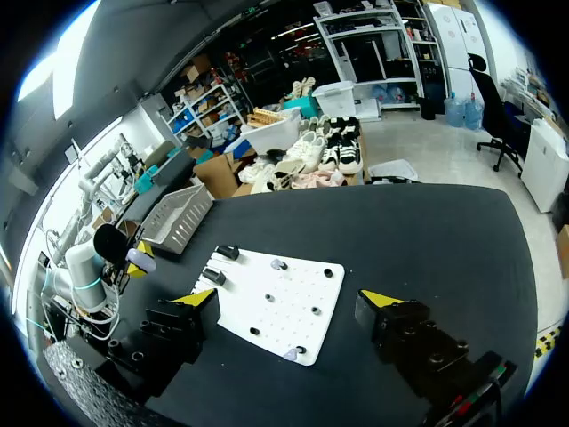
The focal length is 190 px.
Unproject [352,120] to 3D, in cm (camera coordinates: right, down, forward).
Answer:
(40.9, -65.8, 102.1)

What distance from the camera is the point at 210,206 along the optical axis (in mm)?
599

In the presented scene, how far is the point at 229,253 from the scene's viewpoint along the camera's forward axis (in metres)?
0.363

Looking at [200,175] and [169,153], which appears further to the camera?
[169,153]

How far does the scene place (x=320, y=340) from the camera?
0.212 m

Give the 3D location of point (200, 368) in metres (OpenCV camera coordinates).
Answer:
(-0.160, 0.266, 0.237)

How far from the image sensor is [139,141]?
3233 millimetres

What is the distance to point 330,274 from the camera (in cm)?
26.4

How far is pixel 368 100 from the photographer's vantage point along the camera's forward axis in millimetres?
1318

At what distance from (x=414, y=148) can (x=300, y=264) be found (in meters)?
1.978

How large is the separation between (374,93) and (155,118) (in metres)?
5.083

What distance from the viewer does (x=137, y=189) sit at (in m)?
1.656

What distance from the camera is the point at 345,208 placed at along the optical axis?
1.182 feet

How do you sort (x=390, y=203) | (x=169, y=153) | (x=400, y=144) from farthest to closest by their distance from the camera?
(x=169, y=153)
(x=400, y=144)
(x=390, y=203)

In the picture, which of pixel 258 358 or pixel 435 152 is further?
pixel 435 152

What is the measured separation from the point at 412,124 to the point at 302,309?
2689mm

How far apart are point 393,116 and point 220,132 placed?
313.6 centimetres

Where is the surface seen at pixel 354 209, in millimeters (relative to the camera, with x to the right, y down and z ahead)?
(128, -27, 349)

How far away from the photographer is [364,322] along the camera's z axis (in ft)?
0.288

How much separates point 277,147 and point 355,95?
224.6 centimetres

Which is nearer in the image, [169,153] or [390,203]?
[390,203]

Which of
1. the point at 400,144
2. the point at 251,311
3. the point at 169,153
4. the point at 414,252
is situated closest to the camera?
the point at 414,252

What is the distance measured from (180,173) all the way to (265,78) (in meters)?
2.949
